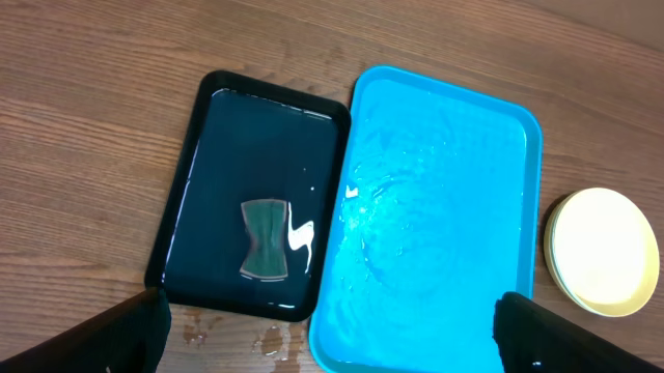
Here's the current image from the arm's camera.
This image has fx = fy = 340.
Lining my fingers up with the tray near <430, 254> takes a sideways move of 0.13 m to the right.
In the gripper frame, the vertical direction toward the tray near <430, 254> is down.
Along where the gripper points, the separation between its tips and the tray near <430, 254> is 0.30 m.
